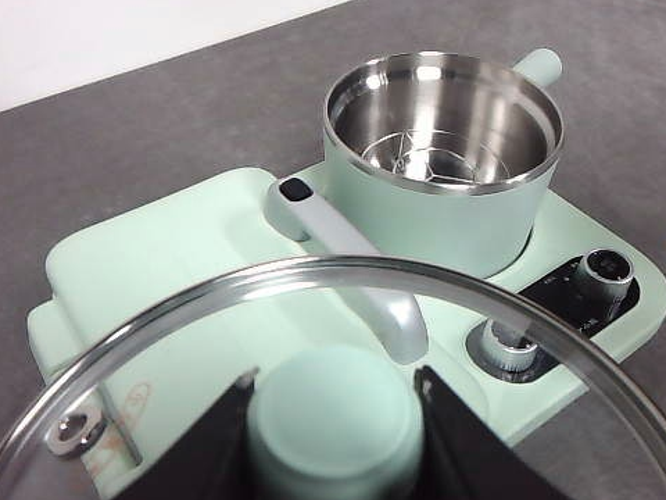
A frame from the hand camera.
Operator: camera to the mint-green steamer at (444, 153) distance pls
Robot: 48.6 cm
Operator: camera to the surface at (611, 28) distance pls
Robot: 78.9 cm
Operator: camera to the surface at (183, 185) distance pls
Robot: 57.9 cm
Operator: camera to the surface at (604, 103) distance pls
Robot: 67.6 cm
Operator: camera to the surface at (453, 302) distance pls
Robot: 18.7 cm
